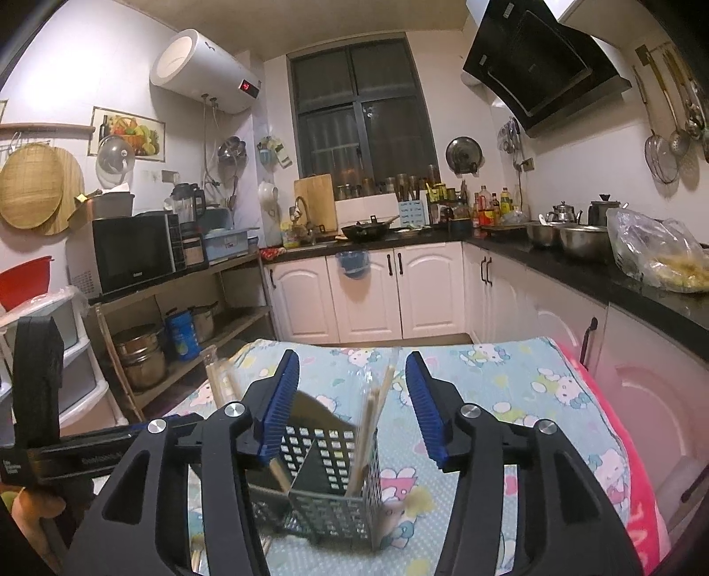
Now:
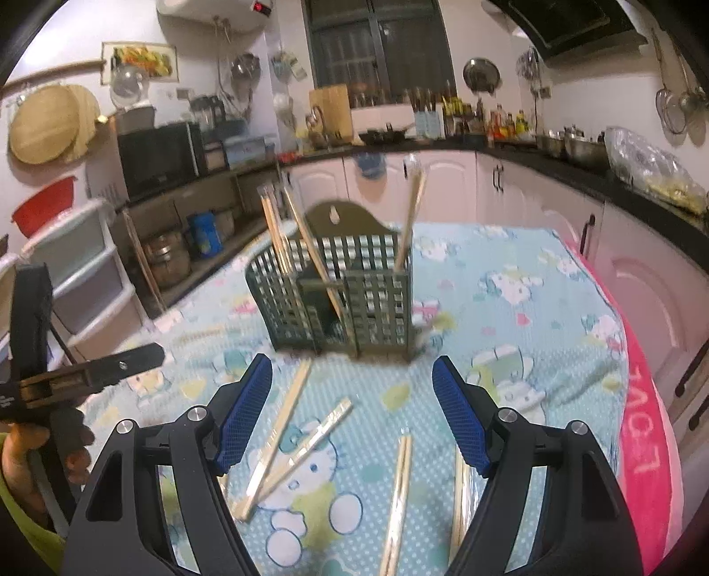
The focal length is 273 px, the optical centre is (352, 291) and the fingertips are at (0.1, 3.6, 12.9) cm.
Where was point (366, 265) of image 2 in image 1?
[325, 461]
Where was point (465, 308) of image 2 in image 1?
[445, 479]
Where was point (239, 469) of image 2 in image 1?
out of view
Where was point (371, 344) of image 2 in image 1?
[331, 535]
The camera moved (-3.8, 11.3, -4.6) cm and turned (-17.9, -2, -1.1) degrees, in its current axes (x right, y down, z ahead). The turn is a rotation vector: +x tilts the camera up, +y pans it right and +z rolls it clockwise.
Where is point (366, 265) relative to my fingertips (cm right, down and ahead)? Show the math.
Same point in image 1: (325, 461)
Lens distortion: too large to triangulate
Depth ≈ 32.2 cm
Right of the camera = (x - centre x) · depth / focal length = (366 - 352) · 32.2 / 273 = 1.7 cm
Down from the camera = (y - centre y) · depth / focal length = (265 - 291) · 32.2 / 273 = -3.1 cm
Offset = (right, down, depth) - fingertips = (1.7, -3.1, 32.2) - (0.1, 3.6, 12.9) = (1.6, -6.7, 19.3) cm
Would closing now pinch that exact spot? no
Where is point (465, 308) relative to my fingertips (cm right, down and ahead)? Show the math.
Same point in image 1: (445, 479)
Lens distortion: too large to triangulate
Depth ≈ 34.8 cm
Right of the camera ≈ 15.4 cm
Down from the camera ≈ 2.4 cm
Offset = (right, down, depth) - fingertips = (15.4, 2.4, 34.8) - (0.1, 3.6, 12.9) = (15.3, -1.2, 21.9) cm
Would closing now pinch that exact spot? no
